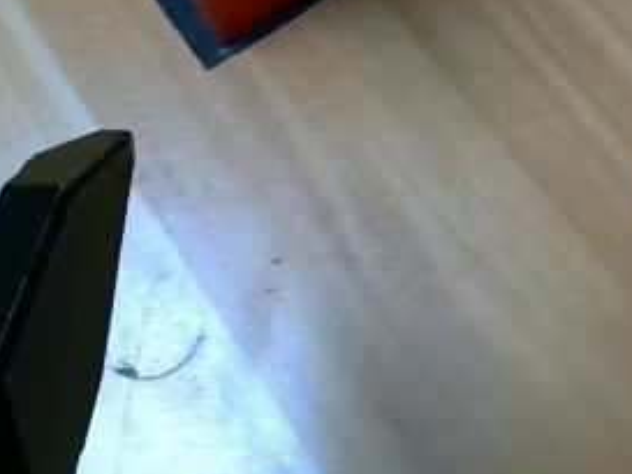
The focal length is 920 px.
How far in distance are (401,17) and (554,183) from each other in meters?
0.06

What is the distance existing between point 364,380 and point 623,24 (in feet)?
0.36

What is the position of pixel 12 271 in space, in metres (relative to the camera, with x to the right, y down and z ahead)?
(-0.030, 0.003, 0.092)

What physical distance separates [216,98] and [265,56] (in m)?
0.02

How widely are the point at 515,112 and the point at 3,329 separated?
0.16m

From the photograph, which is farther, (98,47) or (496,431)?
(98,47)

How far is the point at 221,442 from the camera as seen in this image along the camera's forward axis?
0.21m

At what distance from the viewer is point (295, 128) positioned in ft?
0.76

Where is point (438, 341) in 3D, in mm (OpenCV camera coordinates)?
(28, 23, 212)

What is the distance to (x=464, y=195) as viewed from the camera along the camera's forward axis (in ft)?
0.72

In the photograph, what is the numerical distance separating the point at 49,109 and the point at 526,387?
138mm

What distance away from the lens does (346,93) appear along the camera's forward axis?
231mm

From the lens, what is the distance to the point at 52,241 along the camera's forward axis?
0.318 feet

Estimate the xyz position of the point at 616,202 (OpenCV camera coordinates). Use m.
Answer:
(0.070, -0.008, 0.216)

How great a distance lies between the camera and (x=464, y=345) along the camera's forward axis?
211mm

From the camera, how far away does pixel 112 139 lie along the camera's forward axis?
0.402ft

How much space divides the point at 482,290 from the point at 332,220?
39 millimetres

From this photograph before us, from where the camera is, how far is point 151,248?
8.91 inches

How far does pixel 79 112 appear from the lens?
0.24 m
